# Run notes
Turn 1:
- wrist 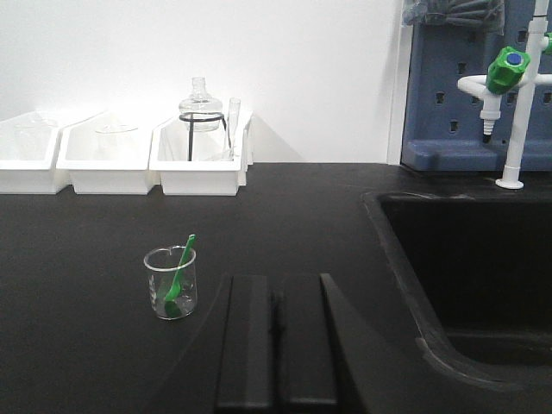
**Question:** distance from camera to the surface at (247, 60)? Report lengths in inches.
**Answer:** 33.8

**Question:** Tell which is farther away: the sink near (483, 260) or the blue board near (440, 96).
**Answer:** blue board

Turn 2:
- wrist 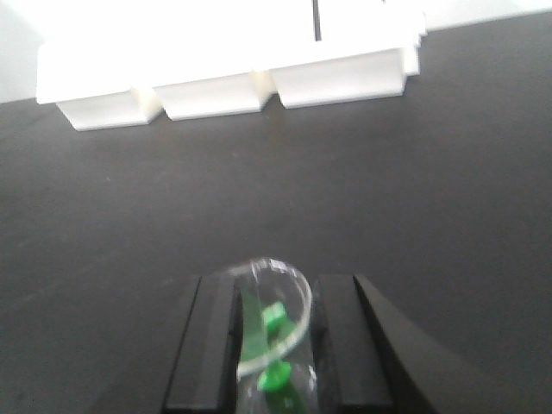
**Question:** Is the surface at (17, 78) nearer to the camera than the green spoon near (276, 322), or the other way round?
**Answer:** green spoon near (276, 322)

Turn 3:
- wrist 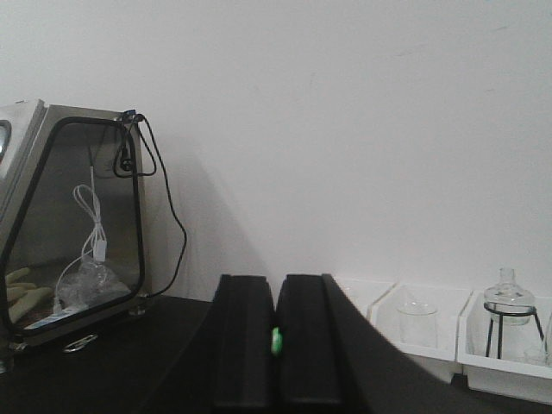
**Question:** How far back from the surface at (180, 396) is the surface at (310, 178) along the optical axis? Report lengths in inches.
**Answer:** 39.4

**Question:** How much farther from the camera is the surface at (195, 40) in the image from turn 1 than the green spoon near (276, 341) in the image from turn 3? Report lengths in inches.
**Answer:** 29.9

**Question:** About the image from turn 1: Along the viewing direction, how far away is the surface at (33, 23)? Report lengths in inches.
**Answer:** 33.5

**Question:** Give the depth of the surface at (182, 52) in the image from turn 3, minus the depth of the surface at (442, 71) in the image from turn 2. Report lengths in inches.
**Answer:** 32.5

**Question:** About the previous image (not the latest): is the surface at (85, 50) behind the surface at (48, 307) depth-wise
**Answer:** Yep

